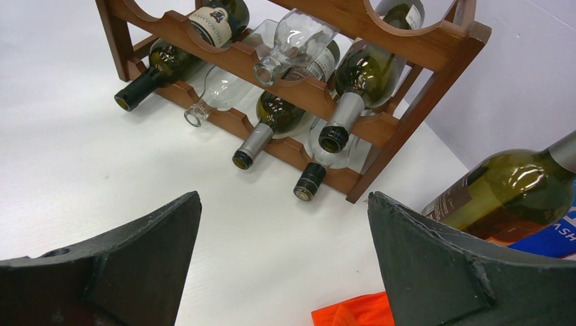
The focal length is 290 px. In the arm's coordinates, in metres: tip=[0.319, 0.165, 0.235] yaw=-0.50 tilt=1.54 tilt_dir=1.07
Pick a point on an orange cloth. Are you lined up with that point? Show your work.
Orange cloth: pixel (365, 310)
Spot straight below the gripper: (238, 298)
Gap right in the picture ≈ 0.147 m
Gap up in the picture ≈ -0.008 m
Picture right, in the arm's axes = (cos(yaw), sin(yaw)) = (cos(-0.50), sin(-0.50)) = (0.878, -0.479)
Picture up, in the arm's axes = (-sin(yaw), cos(yaw)) = (0.479, 0.878)
Move = gap right × picture right + gap up × picture up = 0.147 × (0.878, -0.479) + (-0.008) × (0.479, 0.878) = (0.125, -0.077) m
New position = tip + move = (0.319, 0.165) + (0.125, -0.077) = (0.444, 0.088) m
Distance to move = √(0.125² + (-0.077)²) = 0.147 m
Lined up (within 0.02 m)? 0.147 ≥ 0.02, so no
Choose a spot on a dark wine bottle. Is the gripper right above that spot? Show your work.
Dark wine bottle: pixel (219, 20)
Spot straight below the gripper: (238, 298)
Gap right in the picture ≈ -0.084 m
Gap up in the picture ≈ 0.417 m
Picture right, in the arm's axes = (cos(yaw), sin(yaw)) = (cos(-0.50), sin(-0.50)) = (0.878, -0.479)
Picture up, in the arm's axes = (-sin(yaw), cos(yaw)) = (0.479, 0.878)
Move = gap right × picture right + gap up × picture up = -0.084 × (0.878, -0.479) + 0.417 × (0.479, 0.878) = (0.126, 0.406) m
New position = tip + move = (0.319, 0.165) + (0.126, 0.406) = (0.445, 0.571) m
Distance to move = √(0.126² + 0.406²) = 0.425 m
Lined up (within 0.02 m)? 0.425 ≥ 0.02, so no
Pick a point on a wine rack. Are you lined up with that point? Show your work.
Wine rack: pixel (439, 47)
Spot straight below the gripper: (238, 298)
Gap right in the picture ≈ 0.128 m
Gap up in the picture ≈ 0.151 m
Picture right, in the arm's axes = (cos(yaw), sin(yaw)) = (cos(-0.50), sin(-0.50)) = (0.878, -0.479)
Picture up, in the arm's axes = (-sin(yaw), cos(yaw)) = (0.479, 0.878)
Move = gap right × picture right + gap up × picture up = 0.128 × (0.878, -0.479) + 0.151 × (0.479, 0.878) = (0.185, 0.071) m
New position = tip + move = (0.319, 0.165) + (0.185, 0.071) = (0.504, 0.236) m
Distance to move = √(0.185² + 0.071²) = 0.198 m
Lined up (within 0.02 m)? 0.198 ≥ 0.02, so no
